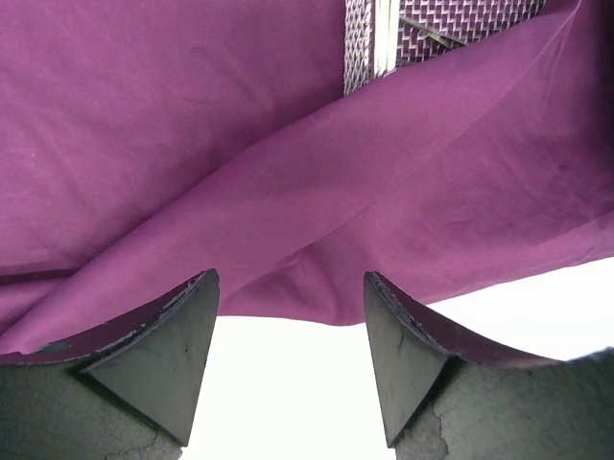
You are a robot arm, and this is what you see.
<question>For this image, is the tray at pixel (422,29) less than 16 inches away from the camera? True or false?</question>
<answer>True.</answer>
<question>Which is closer to the camera if you compare the spot at (342,61) and the spot at (341,397)?</question>
<answer>The spot at (342,61).</answer>
<question>Say whether the spot at (123,42) is located less than 4.4 inches from the camera that shot this. True or false?</question>
<answer>False.</answer>
<question>If you stretched a string from the spot at (342,61) straight to the tray at pixel (422,29), how long would it be? No need to be exact. Say it as you would aloud.</question>
<answer>Two inches.</answer>
<question>What distance is the spot at (82,348) from the camera at? No need to be exact. Say it as you would aloud.</question>
<answer>Three inches.</answer>
<question>Camera-to-spot at (594,108) range? No need to be exact. Say it as you would aloud.</question>
<answer>Eleven inches.</answer>
<question>Which one is less deep in the scene, the spot at (311,185) or the spot at (275,443)?</question>
<answer>The spot at (311,185).</answer>
<question>Please determine how far apart the spot at (123,42) and the spot at (311,185) are. No need to be exact. Say it as you would aloud.</question>
<answer>Five inches.</answer>
